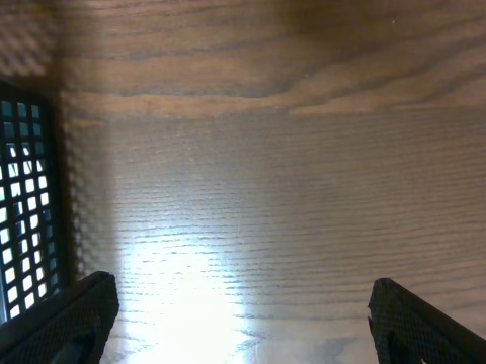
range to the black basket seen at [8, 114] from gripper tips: 7.3 in.
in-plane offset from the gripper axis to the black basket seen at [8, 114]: Left by 5.5 in, up by 1.0 in.
